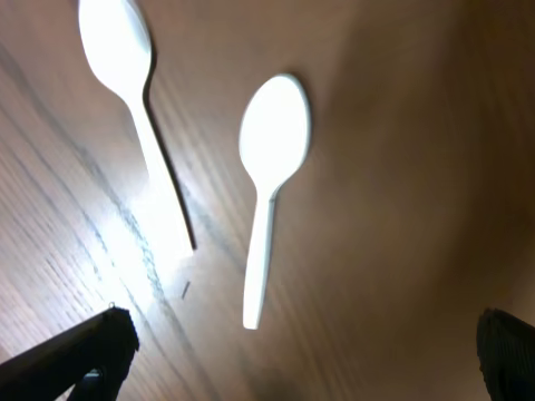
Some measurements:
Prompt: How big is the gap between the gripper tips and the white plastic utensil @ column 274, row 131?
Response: About 14.3 centimetres from the white plastic utensil @ column 274, row 131.

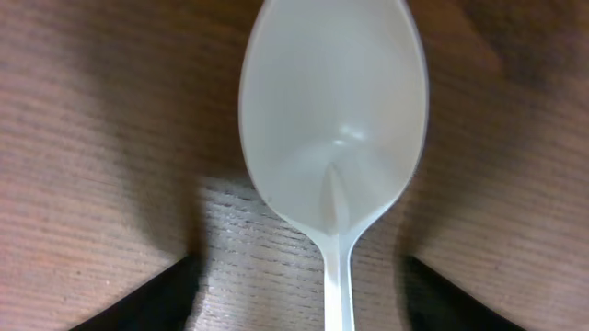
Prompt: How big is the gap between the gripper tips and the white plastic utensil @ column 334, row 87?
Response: About 6.1 centimetres from the white plastic utensil.

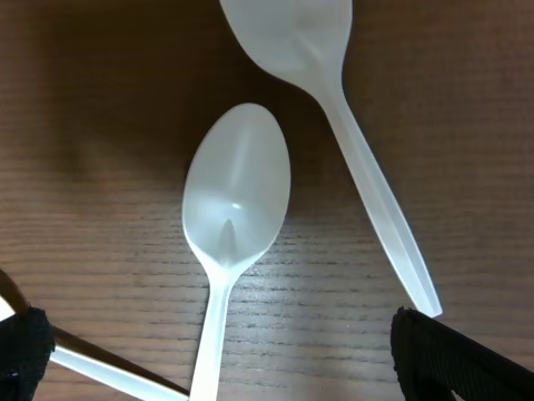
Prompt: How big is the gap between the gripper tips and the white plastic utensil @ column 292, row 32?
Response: About 9.5 centimetres from the white plastic utensil @ column 292, row 32.

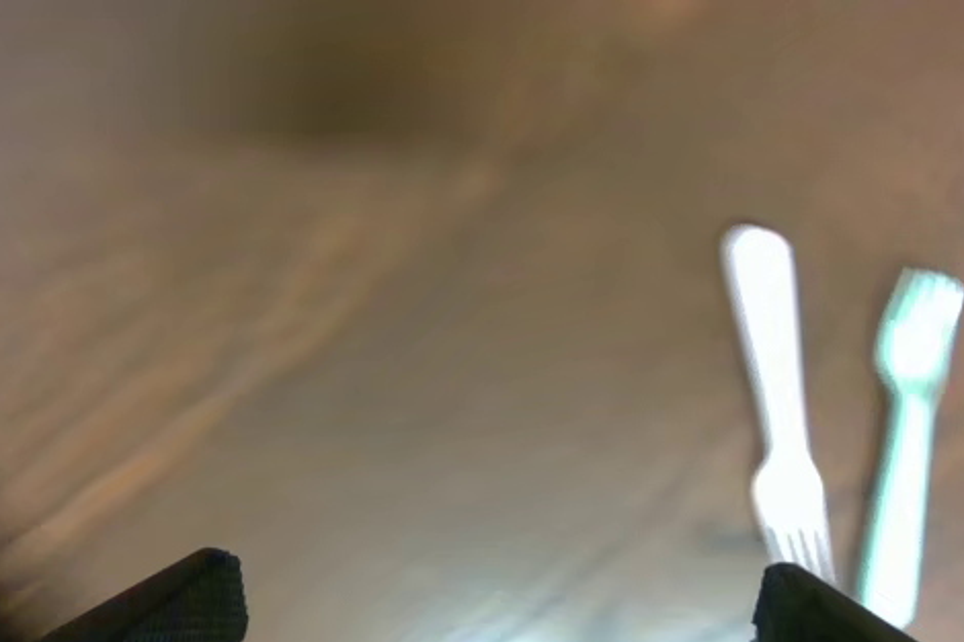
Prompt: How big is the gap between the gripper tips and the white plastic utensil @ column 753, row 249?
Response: About 25.8 centimetres from the white plastic utensil @ column 753, row 249.

